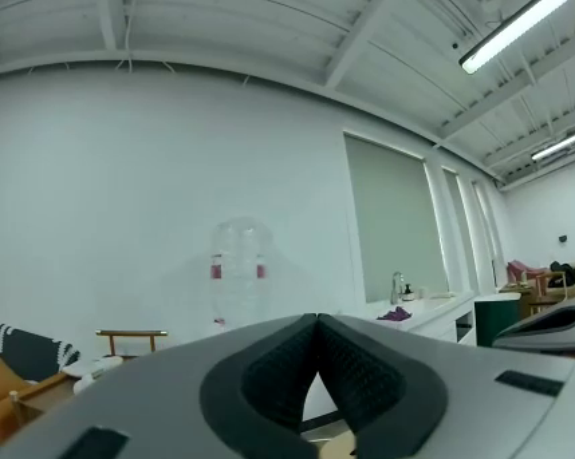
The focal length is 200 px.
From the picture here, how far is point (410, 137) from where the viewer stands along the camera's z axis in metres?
2.148

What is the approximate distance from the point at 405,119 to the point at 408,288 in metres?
1.828

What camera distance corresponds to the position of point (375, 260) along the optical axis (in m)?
1.549

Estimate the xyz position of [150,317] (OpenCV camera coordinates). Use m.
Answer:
(-0.741, 0.481, 0.971)

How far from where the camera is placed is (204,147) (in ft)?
4.163

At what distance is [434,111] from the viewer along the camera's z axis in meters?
1.827

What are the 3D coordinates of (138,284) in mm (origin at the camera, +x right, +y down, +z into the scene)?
(-813, 307, 990)

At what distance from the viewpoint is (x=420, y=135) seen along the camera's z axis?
88.21 inches

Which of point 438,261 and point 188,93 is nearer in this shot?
point 188,93

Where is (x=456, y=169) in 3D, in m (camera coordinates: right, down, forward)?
(2.594, -0.907, 2.414)

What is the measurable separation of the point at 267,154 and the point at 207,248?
762 millimetres

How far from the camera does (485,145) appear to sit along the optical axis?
7.294 ft

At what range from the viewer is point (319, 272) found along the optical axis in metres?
1.318

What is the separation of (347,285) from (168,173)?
1.392 m

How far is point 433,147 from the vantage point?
7.353ft

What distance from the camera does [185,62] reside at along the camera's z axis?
125.8 centimetres

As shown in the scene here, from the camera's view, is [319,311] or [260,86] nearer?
[319,311]

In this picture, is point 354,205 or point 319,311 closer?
point 319,311

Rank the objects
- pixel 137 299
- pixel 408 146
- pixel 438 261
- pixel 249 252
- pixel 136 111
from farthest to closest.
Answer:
pixel 408 146
pixel 438 261
pixel 136 111
pixel 137 299
pixel 249 252

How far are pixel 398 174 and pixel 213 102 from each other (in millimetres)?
1923

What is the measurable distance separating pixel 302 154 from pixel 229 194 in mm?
645

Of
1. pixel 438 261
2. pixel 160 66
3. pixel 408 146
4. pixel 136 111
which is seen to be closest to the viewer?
pixel 136 111

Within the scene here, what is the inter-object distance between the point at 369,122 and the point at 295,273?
5.898 ft
